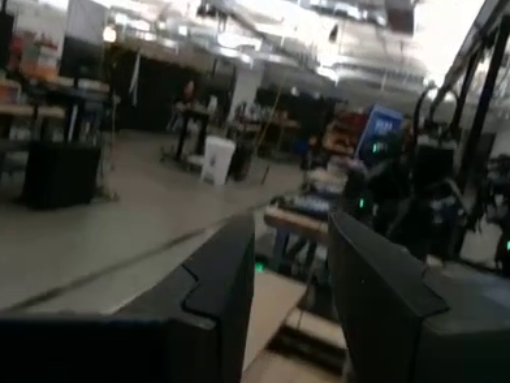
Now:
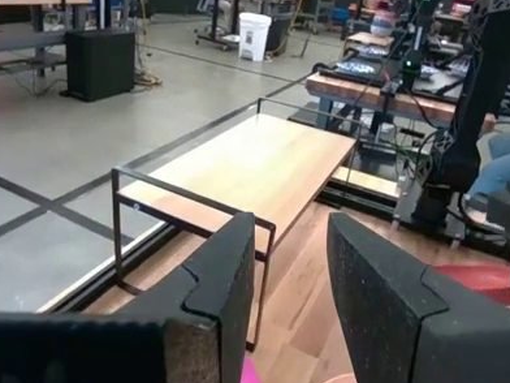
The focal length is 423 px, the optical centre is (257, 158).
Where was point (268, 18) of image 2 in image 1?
[233, 145]
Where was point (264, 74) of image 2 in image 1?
[224, 198]
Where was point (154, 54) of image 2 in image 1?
[117, 168]
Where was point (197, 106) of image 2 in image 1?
[154, 224]
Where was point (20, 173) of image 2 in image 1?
out of view
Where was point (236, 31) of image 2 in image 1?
[200, 153]
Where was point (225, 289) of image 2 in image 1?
on the gripper
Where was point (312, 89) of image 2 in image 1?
[270, 220]
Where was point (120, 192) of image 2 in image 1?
hidden
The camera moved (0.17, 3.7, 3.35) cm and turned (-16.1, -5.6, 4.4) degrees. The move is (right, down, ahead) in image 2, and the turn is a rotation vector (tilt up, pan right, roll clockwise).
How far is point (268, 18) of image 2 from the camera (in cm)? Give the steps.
Match in image 1: (233, 145)
Lens distortion: small
With the camera's turn undone = (233, 145) rotated by (16.1, 5.6, -4.4) degrees = (269, 22)
Disparity in y = 22 − 18 = 4 px, too small to triangulate
Depth by eye ≈ 525.2 cm
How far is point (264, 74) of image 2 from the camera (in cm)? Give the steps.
Match in image 1: (224, 198)
Lens distortion: small
With the camera's turn undone = (224, 198) rotated by (16.1, 5.6, -4.4) degrees = (264, 79)
Disparity in y = 79 − 74 = 5 px, too small to triangulate
Depth by eye ≈ 511.6 cm
